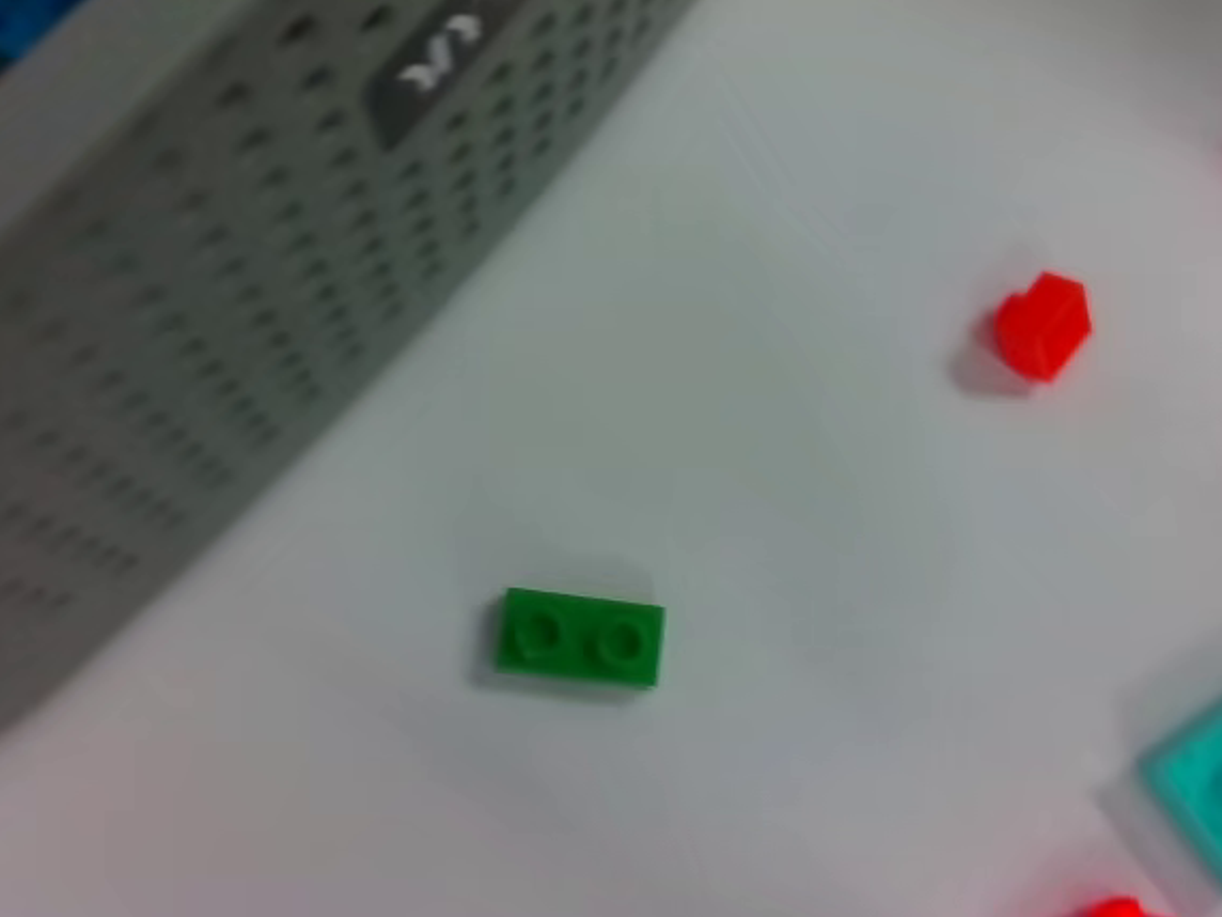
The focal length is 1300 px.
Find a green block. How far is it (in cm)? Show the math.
Location: (556, 635)
Endpoints: (501, 629), (660, 649)
Apparent span = sqrt((660 - 501)^2 + (649 - 629)^2) = 160 px
Physical span ≈ 3.0 cm
Depth = focal length * physical span / apparent span = 1300 * 3.0 / 160 = 24.4 cm
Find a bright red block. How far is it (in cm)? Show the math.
Location: (1041, 325)
Endpoints: (1017, 296), (1073, 352)
Apparent span = sqrt((1073 - 1017)^2 + (352 - 296)^2) = 79 px
Physical span ≈ 1.6 cm
Depth = focal length * physical span / apparent span = 1300 * 1.6 / 79 = 26.3 cm
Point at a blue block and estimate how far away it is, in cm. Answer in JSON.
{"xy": [1208, 774], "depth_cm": 24.9}
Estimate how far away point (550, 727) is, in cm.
25.1
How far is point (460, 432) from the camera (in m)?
0.26
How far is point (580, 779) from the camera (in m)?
0.25
